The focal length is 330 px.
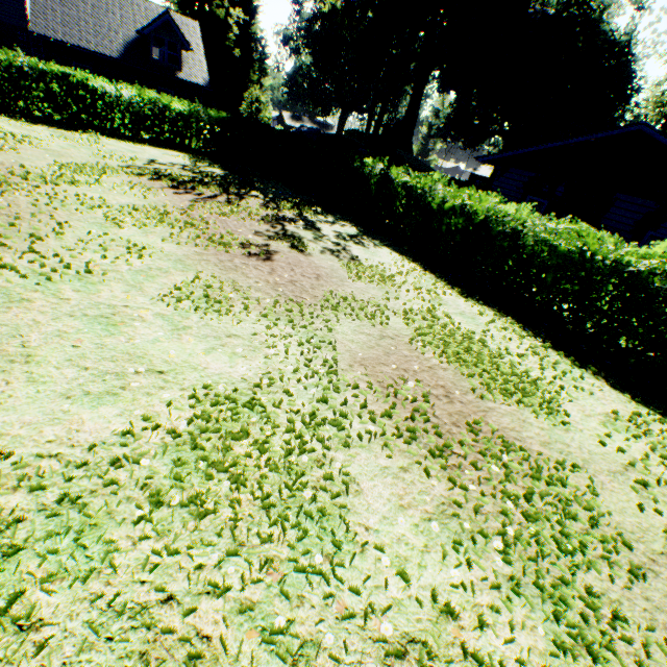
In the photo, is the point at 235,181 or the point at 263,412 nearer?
the point at 263,412

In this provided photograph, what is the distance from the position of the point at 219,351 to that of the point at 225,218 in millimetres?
6444

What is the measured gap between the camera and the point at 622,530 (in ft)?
11.3

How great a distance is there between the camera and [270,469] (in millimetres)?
3102

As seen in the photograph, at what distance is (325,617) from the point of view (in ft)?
7.45

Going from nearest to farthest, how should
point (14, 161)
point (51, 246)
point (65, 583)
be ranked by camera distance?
point (65, 583) → point (51, 246) → point (14, 161)

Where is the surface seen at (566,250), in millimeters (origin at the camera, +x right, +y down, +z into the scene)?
(5626, -2001, 8055)

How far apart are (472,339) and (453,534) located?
4.30 metres

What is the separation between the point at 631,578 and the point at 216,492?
375 centimetres

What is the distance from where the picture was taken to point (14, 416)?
3.03 m

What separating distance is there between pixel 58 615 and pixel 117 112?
76.7 ft

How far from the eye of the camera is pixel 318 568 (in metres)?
2.46

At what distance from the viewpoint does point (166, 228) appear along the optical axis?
795 centimetres

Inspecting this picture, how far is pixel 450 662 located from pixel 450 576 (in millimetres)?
507

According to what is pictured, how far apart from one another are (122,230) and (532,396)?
864cm

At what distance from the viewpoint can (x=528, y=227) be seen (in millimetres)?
8805

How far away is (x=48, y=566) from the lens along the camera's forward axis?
221 centimetres

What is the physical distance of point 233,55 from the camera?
5078cm

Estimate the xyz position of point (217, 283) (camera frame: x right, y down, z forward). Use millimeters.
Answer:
(-2175, -927, 6242)

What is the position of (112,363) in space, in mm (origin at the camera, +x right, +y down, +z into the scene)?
(-2581, 346, 3887)

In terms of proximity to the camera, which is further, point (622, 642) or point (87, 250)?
point (87, 250)

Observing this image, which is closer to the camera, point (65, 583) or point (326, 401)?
point (65, 583)

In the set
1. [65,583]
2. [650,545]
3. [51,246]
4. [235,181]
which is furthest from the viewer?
[235,181]
